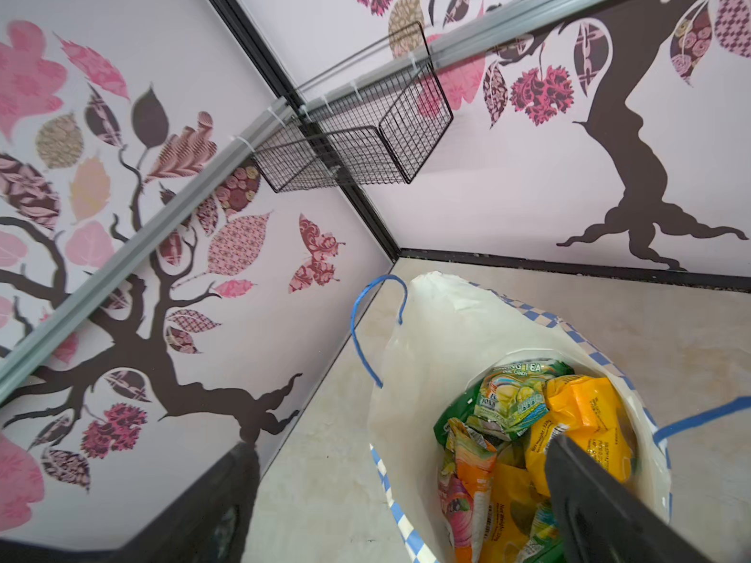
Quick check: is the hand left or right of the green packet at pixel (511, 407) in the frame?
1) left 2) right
1)

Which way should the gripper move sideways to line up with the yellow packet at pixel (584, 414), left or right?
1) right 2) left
1)

